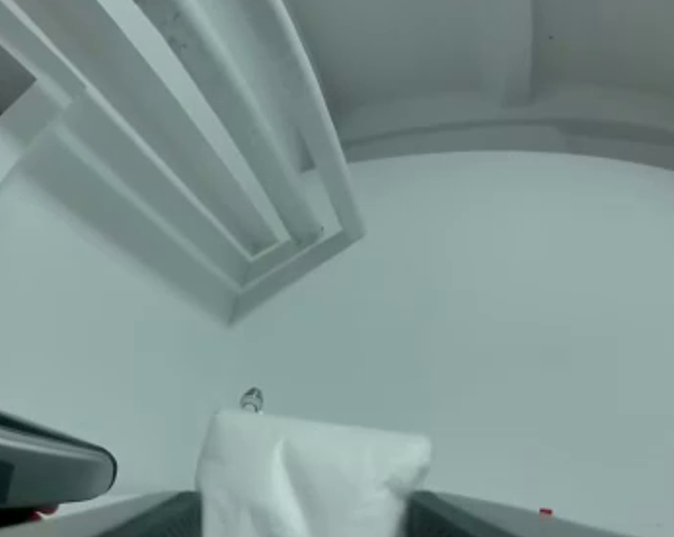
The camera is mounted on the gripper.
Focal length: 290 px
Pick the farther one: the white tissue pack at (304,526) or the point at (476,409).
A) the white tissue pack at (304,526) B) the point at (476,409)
B
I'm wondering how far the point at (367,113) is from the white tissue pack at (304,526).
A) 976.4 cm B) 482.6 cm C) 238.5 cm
C
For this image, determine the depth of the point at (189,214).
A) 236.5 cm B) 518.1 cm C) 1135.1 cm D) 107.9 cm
D
